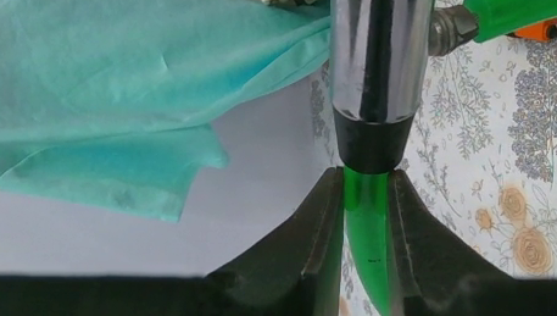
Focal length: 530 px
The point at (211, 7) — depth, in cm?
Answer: Close to 57.8 centimetres.
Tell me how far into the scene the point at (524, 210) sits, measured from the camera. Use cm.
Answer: I'd say 40.6 centimetres.
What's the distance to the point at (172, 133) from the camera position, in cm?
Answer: 51.0 centimetres, roughly.
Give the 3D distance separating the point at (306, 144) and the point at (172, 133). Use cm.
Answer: Best guess: 28.5 centimetres.
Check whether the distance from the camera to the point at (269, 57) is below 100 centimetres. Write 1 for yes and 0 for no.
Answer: 1
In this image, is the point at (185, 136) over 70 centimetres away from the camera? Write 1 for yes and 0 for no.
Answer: 0
